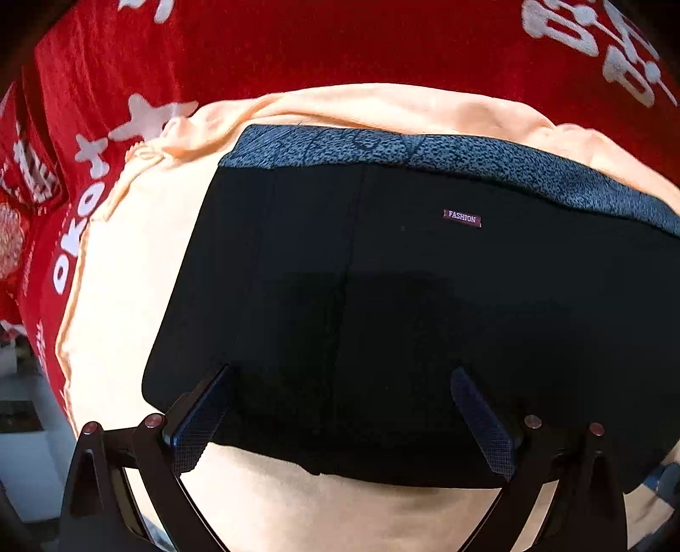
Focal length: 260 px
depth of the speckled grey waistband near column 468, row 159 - 13 centimeters
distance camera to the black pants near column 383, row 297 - 12 centimeters
